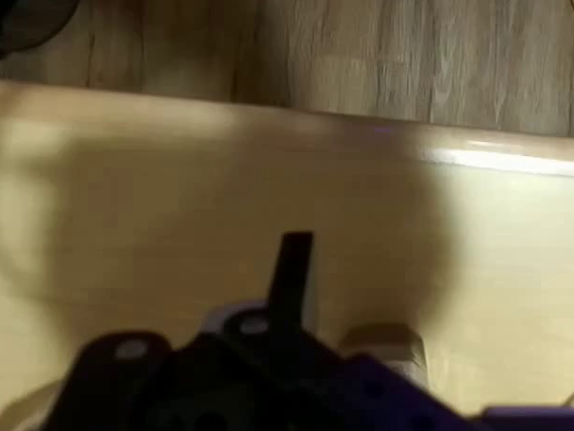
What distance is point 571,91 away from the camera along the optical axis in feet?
3.864

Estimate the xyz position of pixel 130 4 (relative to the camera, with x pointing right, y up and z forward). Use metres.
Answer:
(-0.280, 0.385, 1.295)

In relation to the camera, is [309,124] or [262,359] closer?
[262,359]

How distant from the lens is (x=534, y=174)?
1.525 ft

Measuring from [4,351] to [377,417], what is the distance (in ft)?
1.680

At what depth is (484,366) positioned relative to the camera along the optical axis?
0.489 m

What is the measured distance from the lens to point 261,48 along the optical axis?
49.64 inches

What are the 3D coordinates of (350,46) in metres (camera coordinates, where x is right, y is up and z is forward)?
(0.116, 0.304, 1.233)

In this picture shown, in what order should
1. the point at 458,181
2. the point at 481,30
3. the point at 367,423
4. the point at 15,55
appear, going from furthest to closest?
the point at 15,55 > the point at 481,30 > the point at 458,181 > the point at 367,423

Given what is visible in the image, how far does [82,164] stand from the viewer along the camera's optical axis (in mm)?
515

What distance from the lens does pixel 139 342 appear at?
0.369ft

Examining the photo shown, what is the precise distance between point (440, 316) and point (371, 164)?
0.119 meters

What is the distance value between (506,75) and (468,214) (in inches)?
31.62

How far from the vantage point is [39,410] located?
0.548 meters

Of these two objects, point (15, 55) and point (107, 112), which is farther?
point (15, 55)

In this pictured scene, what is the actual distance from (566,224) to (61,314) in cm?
37.0

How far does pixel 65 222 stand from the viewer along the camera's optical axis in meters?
0.523
